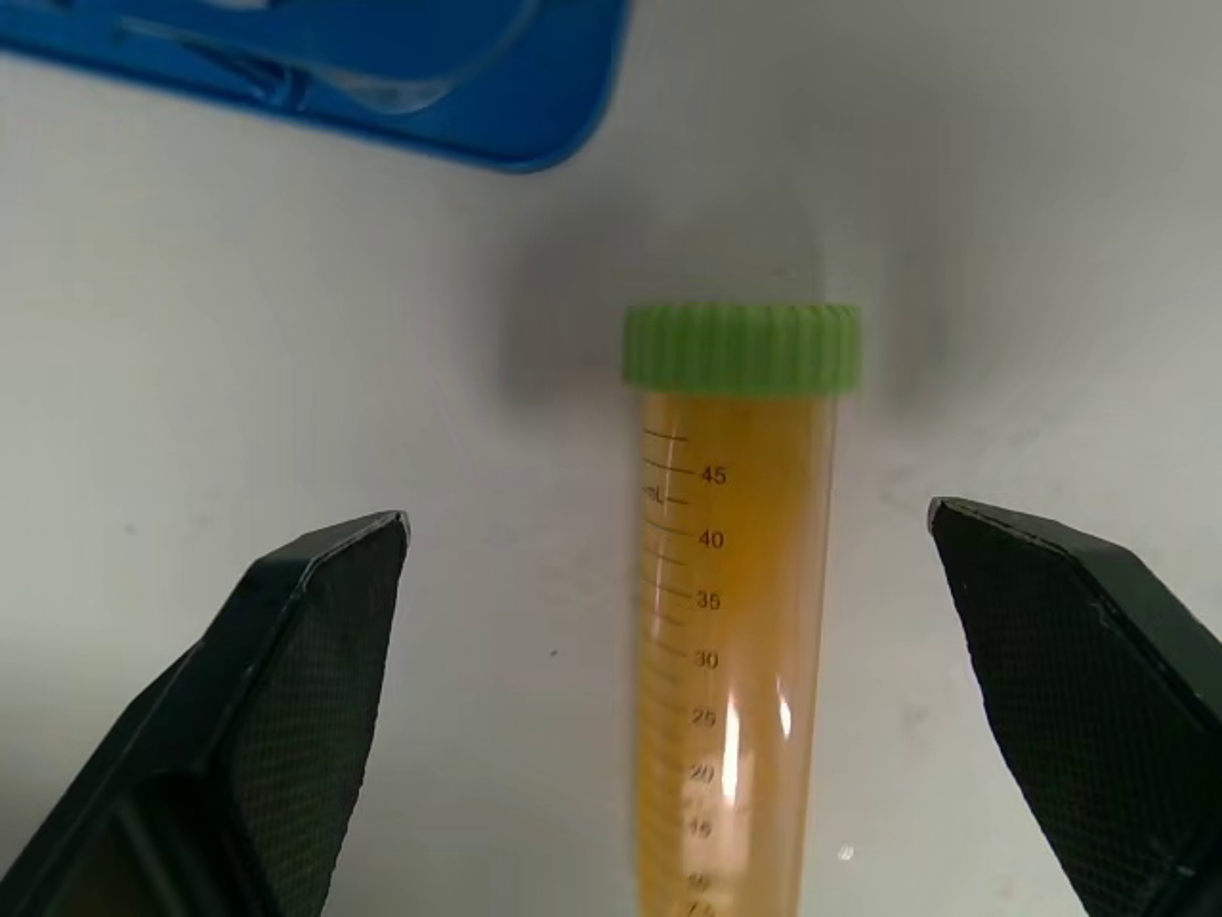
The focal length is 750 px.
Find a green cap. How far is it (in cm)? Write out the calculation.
Pixel: (760, 352)
Opposite edges: (625, 348), (858, 352)
Span in pixels = √((858 - 625)² + (352 - 348)²) = 233 px
Real span ≈ 3.4 cm
Distance = focal length · real span / span in pixels = 750 · 3.4 / 233 = 10.9 cm
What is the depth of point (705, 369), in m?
0.10
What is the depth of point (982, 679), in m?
0.09
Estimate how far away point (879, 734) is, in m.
0.12
